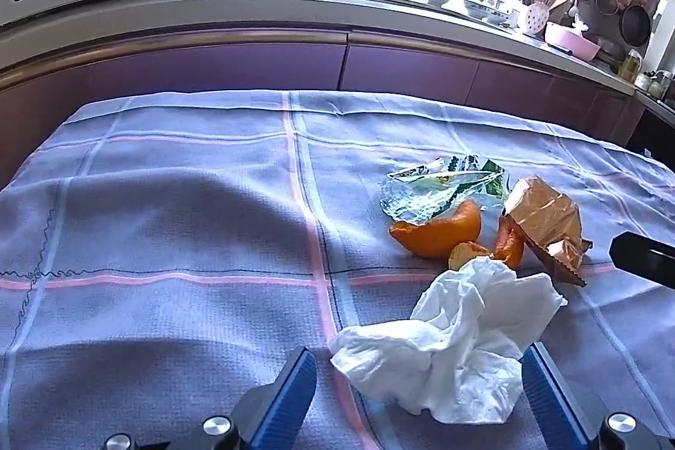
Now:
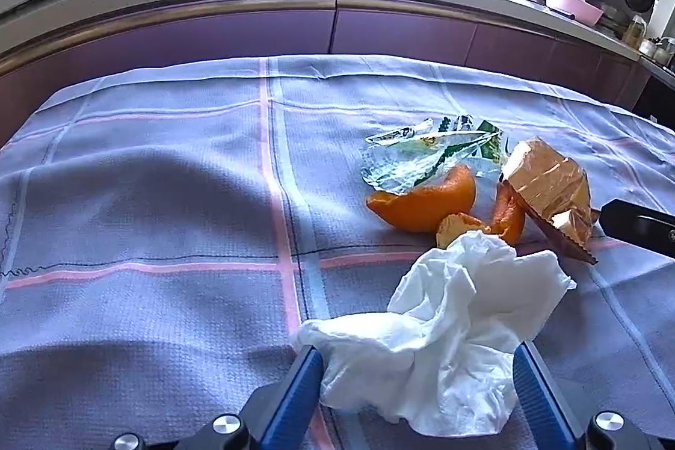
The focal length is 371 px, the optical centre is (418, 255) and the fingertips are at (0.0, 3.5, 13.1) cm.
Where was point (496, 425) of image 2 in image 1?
[502, 415]
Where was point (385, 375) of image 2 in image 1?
[409, 373]
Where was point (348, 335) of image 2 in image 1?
[384, 337]
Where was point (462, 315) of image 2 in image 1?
[473, 325]
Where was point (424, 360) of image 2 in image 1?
[440, 362]
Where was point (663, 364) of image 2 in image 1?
[647, 375]
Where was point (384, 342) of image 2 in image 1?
[414, 341]
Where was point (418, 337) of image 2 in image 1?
[438, 341]
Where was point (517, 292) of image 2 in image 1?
[517, 308]
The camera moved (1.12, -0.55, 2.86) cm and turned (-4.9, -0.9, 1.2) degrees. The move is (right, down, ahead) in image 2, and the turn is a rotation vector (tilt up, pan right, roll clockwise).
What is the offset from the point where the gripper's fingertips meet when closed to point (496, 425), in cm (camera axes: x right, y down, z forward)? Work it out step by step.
Match in image 1: (502, 415)
Lens distortion: noticeable, but triangulation still works here
Without the rotation = (502, 415) rotated by (4.9, 0.9, -1.2) degrees = (508, 377)
Parallax in y = 377 - 425 = -48 px
Pixels from centre = 377 - 255 = 122 px
Depth = (focal length * move down - pixels from centre * move ahead) / parallax = (371 * (-0.55) - 122 * 2.86) / (-48) = (-204.05 - 348.92) / (-48) = -552.97 / (-48) = 11.5 cm
Right of the camera ≈ 2.7 cm
Down from the camera ≈ 5.8 cm
Offset = (right, down, depth) - fingertips = (2.7, 5.8, 11.5) - (0.0, 3.5, 13.1) = (2.7, 2.3, -1.6) cm
Would closing now pinch that exact spot? no
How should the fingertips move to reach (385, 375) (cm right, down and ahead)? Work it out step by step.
Match in image 1: (409, 373)
Lens distortion: small
Without the rotation = (409, 373) rotated by (4.9, 0.9, -1.2) degrees = (417, 339)
Parallax in y = 339 - 375 = -36 px
Pixels from centre = 339 - 255 = 84 px
Depth = (focal length * move down - pixels from centre * move ahead) / parallax = (371 * (-0.55) - 84 * 2.86) / (-36) = (-204.05 - 240.24) / (-36) = -444.29 / (-36) = 12.3 cm
Right of the camera ≈ -1.1 cm
Down from the camera ≈ 4.2 cm
Offset = (right, down, depth) - fingertips = (-1.1, 4.2, 12.3) - (0.0, 3.5, 13.1) = (-1.1, 0.7, -0.8) cm
Would closing now pinch that exact spot? yes
